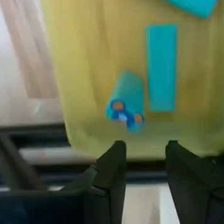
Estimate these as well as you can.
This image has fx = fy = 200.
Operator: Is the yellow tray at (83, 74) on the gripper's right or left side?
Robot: left
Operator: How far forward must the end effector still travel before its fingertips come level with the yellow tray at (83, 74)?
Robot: 3.4 in
